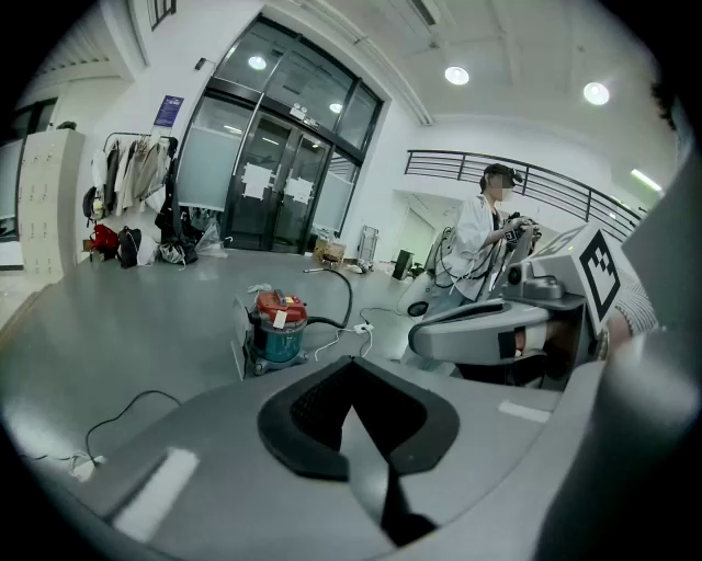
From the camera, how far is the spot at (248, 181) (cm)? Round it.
227 cm
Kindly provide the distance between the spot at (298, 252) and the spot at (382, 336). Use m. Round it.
2.68 m
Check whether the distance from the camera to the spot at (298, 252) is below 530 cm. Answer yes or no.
yes
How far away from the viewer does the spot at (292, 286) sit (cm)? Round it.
197 cm
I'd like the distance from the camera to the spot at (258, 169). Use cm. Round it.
228 cm
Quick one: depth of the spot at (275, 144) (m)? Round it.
2.25 m
